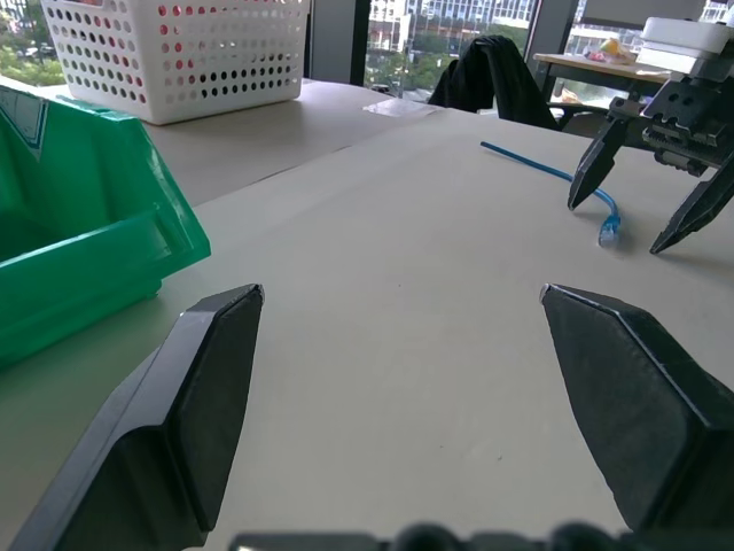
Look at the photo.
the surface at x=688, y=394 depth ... 0.063 m.
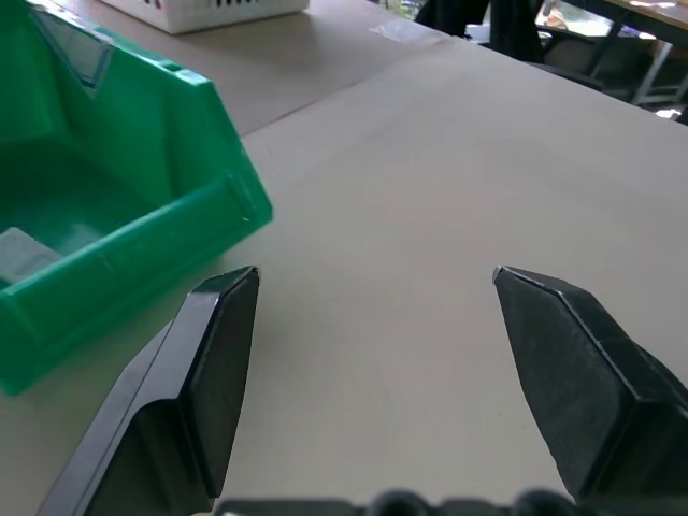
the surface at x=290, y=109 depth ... 0.346 m.
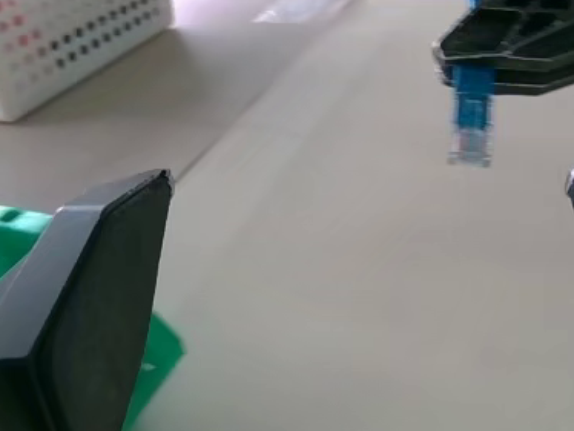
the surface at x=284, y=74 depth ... 0.475 m.
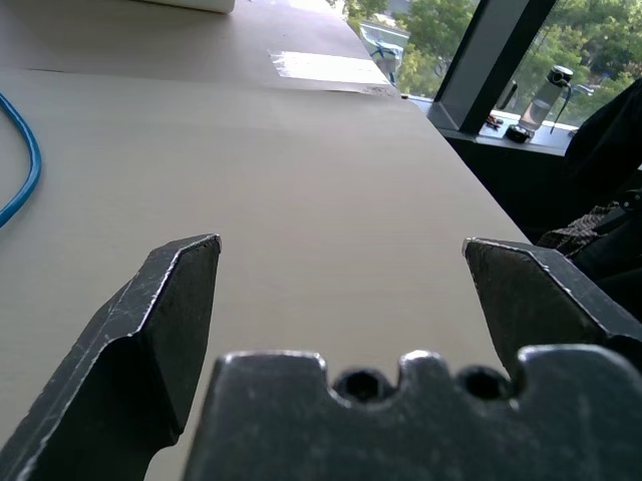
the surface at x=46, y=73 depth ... 0.293 m.
